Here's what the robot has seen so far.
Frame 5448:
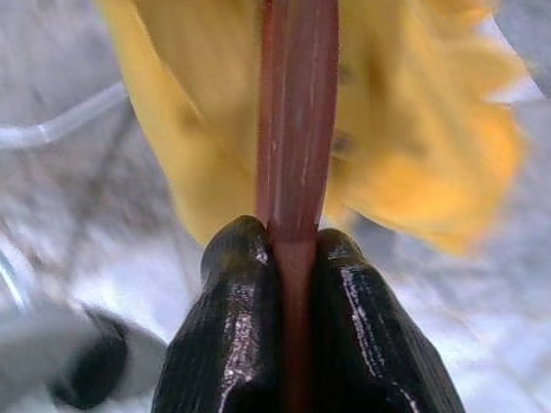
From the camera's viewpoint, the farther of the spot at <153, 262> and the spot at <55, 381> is the spot at <153, 262>.
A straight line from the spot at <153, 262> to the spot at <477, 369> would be 551 mm long.
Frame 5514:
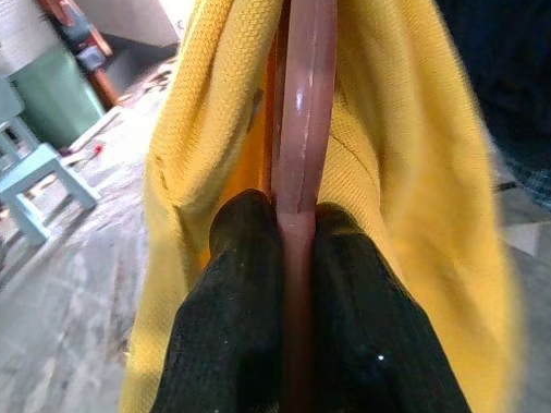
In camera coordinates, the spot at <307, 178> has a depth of 81 mm.
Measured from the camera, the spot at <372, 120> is 111 mm away.
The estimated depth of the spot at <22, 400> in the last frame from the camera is 1189 mm.
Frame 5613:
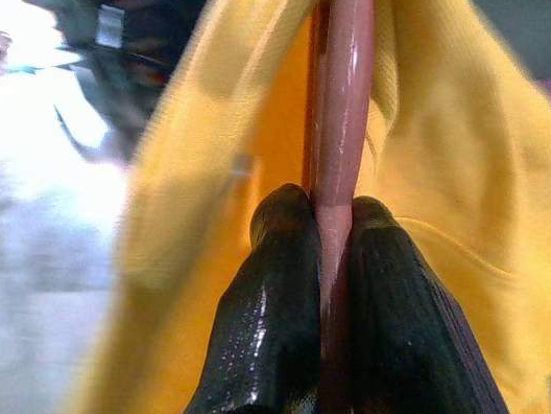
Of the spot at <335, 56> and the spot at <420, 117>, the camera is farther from the spot at <420, 117>.
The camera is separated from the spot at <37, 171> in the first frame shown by 1010 mm.
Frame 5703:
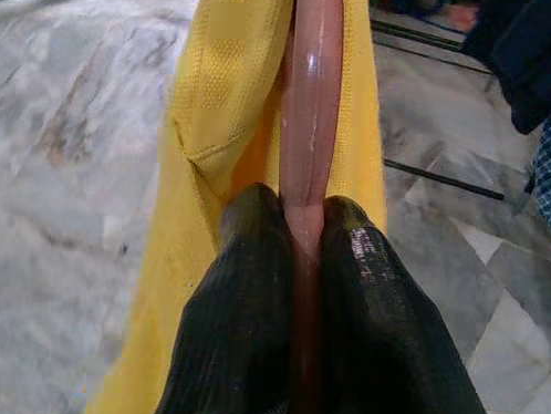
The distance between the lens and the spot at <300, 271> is 77 mm.
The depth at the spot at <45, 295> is 850 mm.
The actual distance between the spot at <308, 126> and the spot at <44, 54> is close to 1504 mm.
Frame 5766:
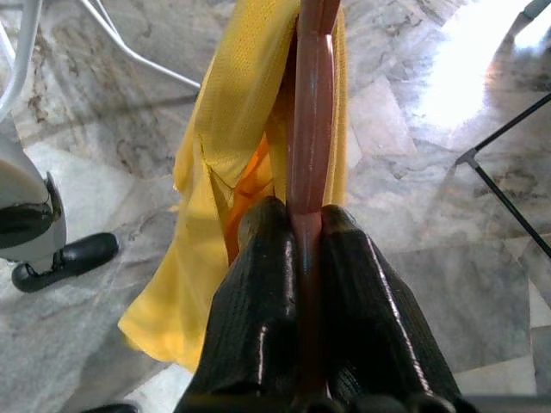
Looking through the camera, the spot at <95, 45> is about 961 mm away.
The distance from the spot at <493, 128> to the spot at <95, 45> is 1298 mm.
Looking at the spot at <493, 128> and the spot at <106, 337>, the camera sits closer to the spot at <106, 337>.
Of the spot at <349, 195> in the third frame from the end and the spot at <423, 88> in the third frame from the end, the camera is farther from the spot at <423, 88> in the third frame from the end.
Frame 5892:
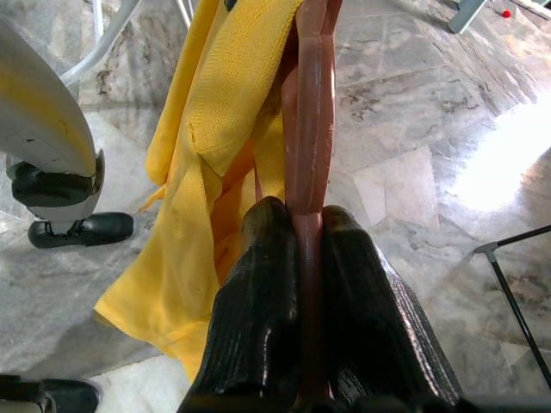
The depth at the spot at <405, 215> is 1045 mm.
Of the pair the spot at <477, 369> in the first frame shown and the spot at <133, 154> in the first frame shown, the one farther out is the spot at <133, 154> in the first frame shown.
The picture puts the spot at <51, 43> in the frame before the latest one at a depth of 930 mm.
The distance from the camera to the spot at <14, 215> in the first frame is 1000 mm.
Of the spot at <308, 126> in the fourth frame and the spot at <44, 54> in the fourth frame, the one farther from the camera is the spot at <44, 54> in the fourth frame.
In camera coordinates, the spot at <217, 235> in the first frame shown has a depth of 89 mm.
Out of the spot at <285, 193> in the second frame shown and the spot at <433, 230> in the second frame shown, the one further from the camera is the spot at <433, 230> in the second frame shown.
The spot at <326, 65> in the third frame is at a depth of 80 mm.
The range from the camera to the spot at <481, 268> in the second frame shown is 132 mm.
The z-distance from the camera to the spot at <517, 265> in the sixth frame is 1129 mm.
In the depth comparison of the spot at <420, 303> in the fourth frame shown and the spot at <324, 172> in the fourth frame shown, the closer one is the spot at <420, 303> in the fourth frame shown.
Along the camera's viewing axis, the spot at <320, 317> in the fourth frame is 74 mm out.
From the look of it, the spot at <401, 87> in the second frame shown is 105 mm from the camera.
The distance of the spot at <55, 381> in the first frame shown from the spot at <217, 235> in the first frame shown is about 384 mm.
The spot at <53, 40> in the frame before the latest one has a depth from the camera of 935 mm.
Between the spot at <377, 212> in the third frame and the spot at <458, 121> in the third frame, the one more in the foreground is the spot at <377, 212> in the third frame.
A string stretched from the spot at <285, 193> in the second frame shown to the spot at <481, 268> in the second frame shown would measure 80 mm.
